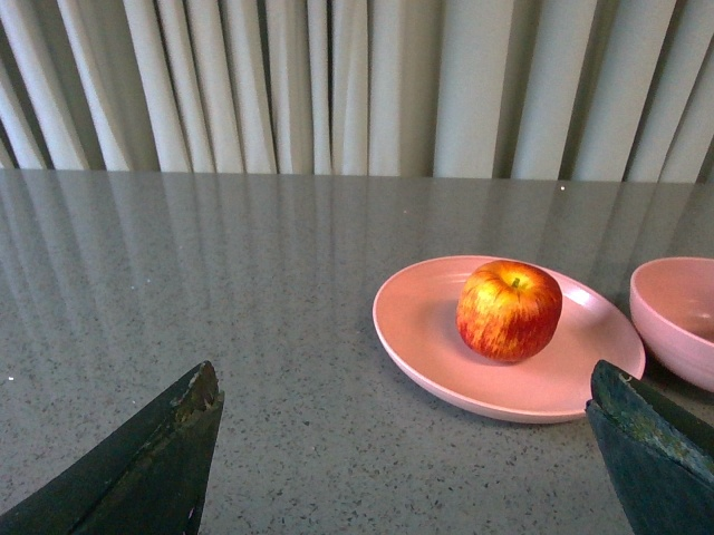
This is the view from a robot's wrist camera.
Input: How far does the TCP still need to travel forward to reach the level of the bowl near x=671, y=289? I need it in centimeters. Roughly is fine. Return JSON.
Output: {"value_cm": 23}
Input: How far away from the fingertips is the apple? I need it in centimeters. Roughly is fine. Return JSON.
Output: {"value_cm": 21}
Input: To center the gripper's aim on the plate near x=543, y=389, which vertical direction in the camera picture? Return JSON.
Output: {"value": "down"}
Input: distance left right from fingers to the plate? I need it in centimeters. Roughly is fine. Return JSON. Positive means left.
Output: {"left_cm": -12}
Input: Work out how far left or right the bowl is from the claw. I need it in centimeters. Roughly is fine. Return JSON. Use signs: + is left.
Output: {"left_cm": -25}
